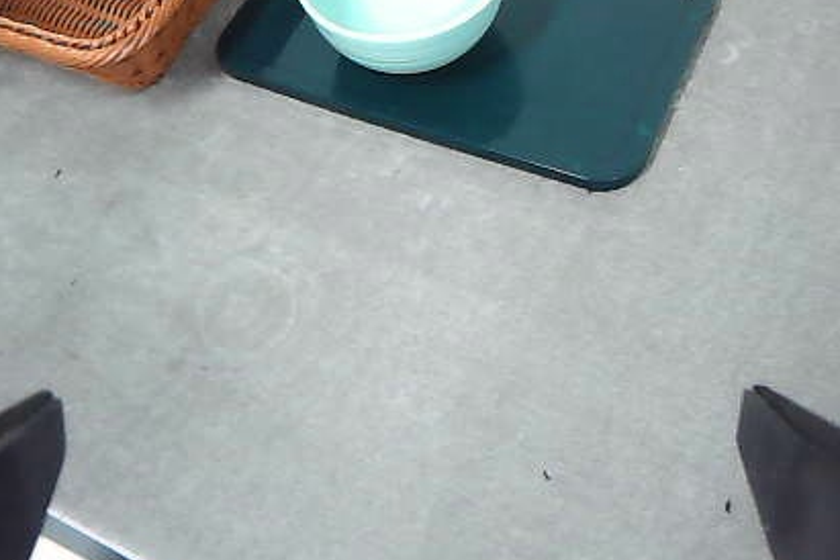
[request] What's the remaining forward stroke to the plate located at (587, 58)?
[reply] 0.408 m
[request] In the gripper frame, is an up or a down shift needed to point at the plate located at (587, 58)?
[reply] down
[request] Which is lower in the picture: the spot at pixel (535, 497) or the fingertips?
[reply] the spot at pixel (535, 497)
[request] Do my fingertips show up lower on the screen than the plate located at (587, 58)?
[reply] yes
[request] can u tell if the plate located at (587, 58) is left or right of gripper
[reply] right
